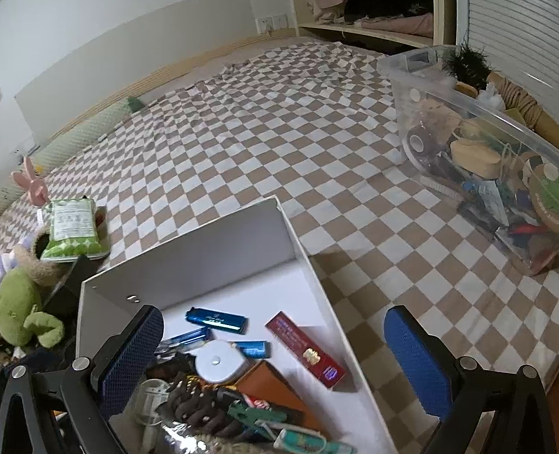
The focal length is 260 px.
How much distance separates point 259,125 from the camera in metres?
0.599

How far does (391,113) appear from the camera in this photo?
53.5cm

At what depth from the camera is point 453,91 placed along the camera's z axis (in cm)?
21.7

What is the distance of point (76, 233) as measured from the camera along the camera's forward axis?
392 millimetres

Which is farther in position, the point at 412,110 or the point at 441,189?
the point at 441,189

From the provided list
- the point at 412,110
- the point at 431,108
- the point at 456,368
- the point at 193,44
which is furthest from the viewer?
the point at 193,44

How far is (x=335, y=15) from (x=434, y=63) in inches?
33.74

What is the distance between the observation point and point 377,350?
254 millimetres

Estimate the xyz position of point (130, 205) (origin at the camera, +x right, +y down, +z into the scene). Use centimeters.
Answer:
(-33.2, -5.0, 51.2)

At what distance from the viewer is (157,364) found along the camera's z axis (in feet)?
0.911

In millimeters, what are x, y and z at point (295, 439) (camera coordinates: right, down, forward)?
(15, 188, 175)

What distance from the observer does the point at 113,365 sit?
0.210 feet

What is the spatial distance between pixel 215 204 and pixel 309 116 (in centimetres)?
32.1

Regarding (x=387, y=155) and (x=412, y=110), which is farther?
(x=387, y=155)

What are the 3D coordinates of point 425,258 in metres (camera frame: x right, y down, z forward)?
(0.198, 0.042, 0.314)

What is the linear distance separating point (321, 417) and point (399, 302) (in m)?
0.162

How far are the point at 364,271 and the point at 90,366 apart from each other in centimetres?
31.4

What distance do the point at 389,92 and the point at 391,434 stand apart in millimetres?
737

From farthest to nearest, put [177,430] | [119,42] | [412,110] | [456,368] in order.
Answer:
[119,42], [412,110], [177,430], [456,368]

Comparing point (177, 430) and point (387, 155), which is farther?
point (387, 155)

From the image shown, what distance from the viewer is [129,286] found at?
0.927ft

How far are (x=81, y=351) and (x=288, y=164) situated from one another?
1.472 ft

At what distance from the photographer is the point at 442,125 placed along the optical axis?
299 mm
